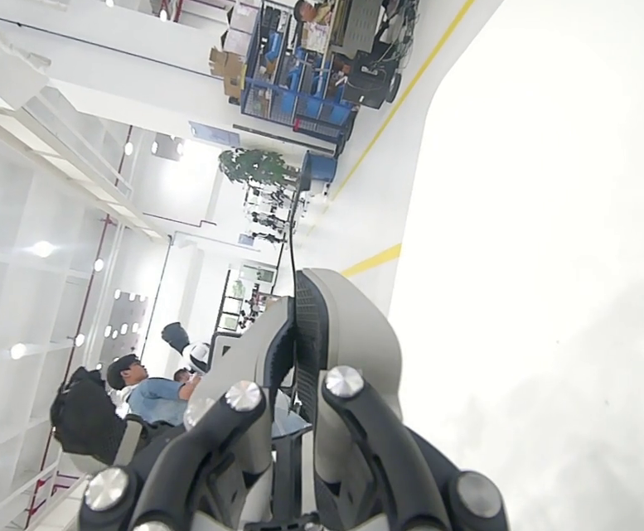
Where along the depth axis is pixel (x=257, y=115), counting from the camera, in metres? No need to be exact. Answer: About 5.06 metres.
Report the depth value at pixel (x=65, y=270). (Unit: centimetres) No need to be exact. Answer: About 572 centimetres.
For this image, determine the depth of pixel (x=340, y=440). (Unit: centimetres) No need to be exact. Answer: About 8 centimetres.
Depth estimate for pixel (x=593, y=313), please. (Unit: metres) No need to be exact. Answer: About 0.23 metres.
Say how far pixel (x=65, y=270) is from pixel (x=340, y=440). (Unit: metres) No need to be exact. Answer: About 7.05 metres.
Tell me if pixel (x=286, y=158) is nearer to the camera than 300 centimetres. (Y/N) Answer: N.
